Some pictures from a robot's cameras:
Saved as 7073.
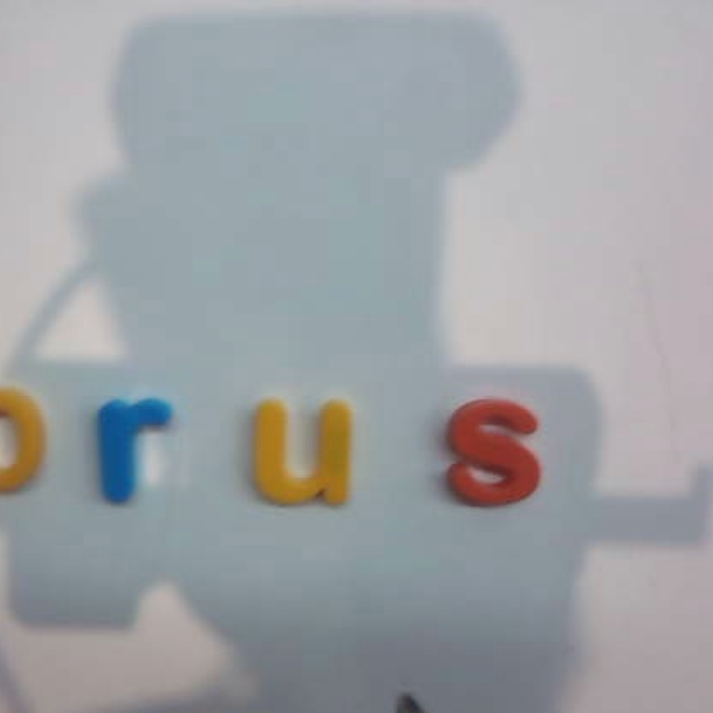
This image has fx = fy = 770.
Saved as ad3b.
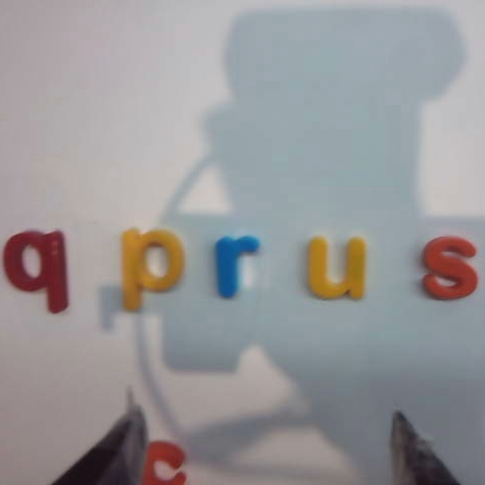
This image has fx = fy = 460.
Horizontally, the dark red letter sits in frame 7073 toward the right.
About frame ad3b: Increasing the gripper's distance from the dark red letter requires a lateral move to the left.
